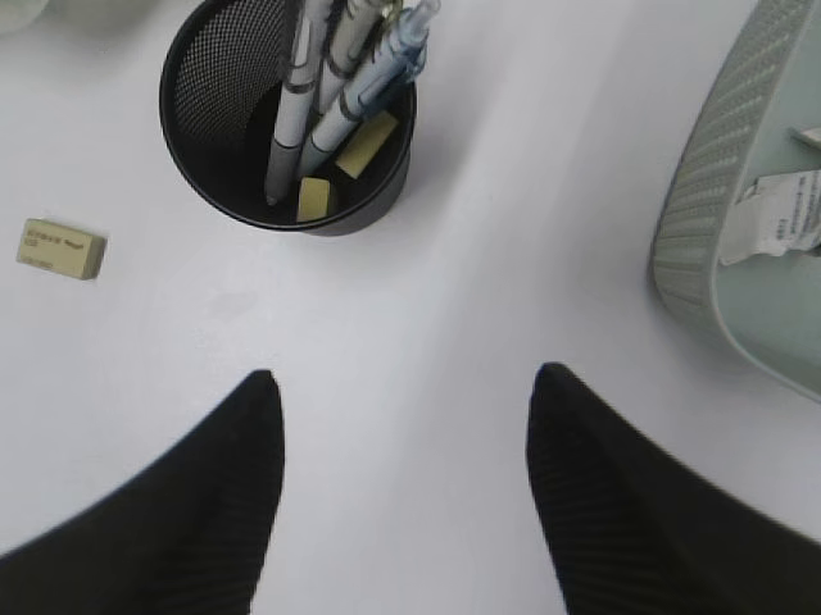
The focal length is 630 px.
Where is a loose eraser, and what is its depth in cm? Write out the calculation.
Pixel: (59, 250)
Edges: (55, 272), (68, 226)
Size in the image = √((68 − 55)² + (272 − 226)²) = 48 px
Actual size ≈ 2.2 cm
Depth = focal length × actual size / size in the image = 630 × 2.2 / 48 = 28.9 cm
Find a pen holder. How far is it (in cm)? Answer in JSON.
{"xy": [289, 115], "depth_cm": 23.4}
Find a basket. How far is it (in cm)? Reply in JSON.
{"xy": [719, 218], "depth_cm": 21.7}
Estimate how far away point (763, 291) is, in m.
0.300
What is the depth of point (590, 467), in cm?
8.8
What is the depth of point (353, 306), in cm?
30.0
